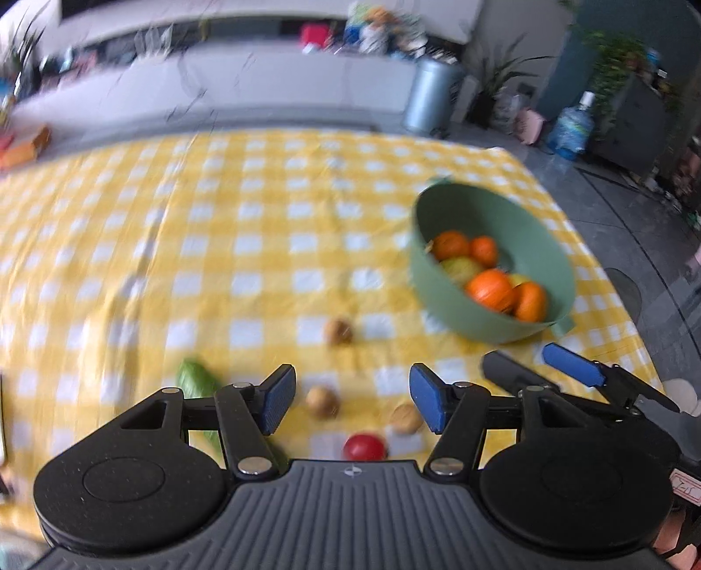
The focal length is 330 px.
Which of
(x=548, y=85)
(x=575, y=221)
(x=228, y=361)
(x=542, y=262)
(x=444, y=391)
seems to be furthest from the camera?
(x=548, y=85)

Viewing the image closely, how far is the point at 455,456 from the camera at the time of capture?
0.064m

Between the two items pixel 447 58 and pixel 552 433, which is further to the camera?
pixel 447 58

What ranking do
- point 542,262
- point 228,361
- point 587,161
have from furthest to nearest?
point 587,161 → point 542,262 → point 228,361

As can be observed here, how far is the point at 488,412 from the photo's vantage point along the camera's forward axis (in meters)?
0.090

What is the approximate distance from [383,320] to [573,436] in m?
0.262

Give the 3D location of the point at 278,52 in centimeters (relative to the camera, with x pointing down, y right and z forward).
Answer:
(-116.6, -35.7, 124.6)

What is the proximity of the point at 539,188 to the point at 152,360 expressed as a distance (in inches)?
28.30

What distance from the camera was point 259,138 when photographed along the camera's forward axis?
48.8 cm

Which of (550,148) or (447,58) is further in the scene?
(550,148)

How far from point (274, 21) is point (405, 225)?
1707 mm

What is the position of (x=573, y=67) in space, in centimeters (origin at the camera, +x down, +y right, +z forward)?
(-172.6, 169.7, 160.3)

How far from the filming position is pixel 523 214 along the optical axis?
0.360 meters

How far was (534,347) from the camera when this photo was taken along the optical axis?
1.091 ft

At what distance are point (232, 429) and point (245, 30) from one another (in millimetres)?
1977

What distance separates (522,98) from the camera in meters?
1.834

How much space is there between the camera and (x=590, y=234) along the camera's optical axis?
1339 millimetres

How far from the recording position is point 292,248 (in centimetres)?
35.8

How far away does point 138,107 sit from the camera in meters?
1.219

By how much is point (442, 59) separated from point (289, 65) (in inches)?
30.58

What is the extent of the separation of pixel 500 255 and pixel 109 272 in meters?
0.480

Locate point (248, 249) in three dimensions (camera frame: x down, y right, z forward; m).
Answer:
(-0.048, -0.114, 0.346)

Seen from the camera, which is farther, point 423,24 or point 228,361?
point 423,24
